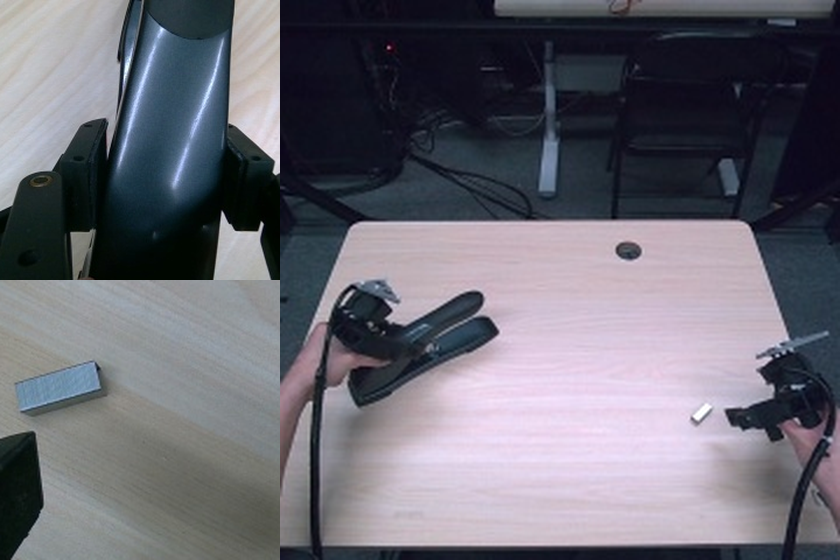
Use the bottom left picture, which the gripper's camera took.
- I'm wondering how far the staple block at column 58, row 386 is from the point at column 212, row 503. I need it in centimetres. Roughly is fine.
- That's roughly 8cm.
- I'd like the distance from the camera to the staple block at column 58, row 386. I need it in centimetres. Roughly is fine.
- It's 14cm away.
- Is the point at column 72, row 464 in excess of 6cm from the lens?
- yes
